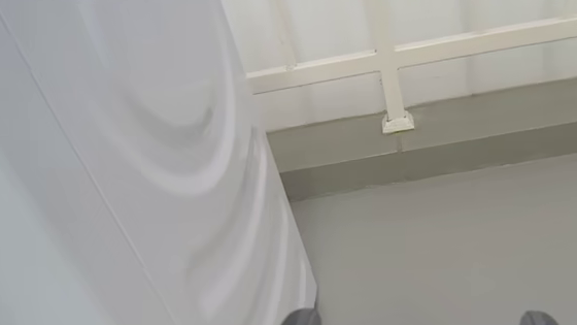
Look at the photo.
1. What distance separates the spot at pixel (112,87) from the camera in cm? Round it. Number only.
39
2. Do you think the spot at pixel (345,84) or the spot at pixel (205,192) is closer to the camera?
spot at pixel (205,192)
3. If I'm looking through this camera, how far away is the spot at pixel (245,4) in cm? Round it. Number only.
126
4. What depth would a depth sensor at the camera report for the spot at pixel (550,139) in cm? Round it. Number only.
104
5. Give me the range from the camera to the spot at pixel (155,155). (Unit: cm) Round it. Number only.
42
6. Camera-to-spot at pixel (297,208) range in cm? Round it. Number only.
114
